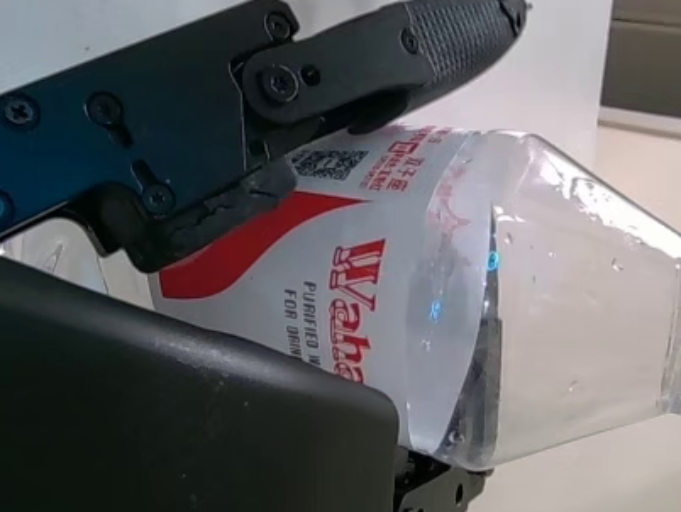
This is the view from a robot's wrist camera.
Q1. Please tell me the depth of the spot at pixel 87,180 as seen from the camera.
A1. 72 millimeters

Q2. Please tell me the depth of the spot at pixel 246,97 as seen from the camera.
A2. 81 millimeters

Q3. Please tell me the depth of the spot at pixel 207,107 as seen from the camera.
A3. 78 millimeters

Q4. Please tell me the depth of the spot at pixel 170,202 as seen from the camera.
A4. 77 millimeters

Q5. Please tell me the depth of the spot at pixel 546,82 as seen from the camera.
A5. 498 millimeters

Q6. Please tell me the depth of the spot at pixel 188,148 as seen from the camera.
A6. 77 millimeters

